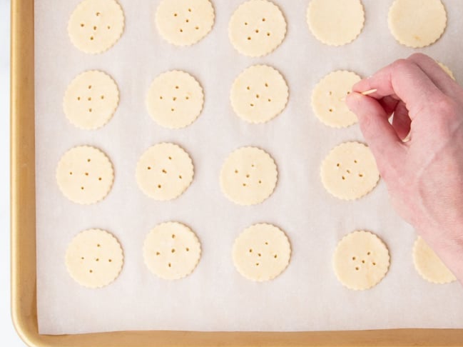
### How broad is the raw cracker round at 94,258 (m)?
I'd say 0.045 meters.

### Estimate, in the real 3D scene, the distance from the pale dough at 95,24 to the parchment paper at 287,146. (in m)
It's about 0.177 meters.

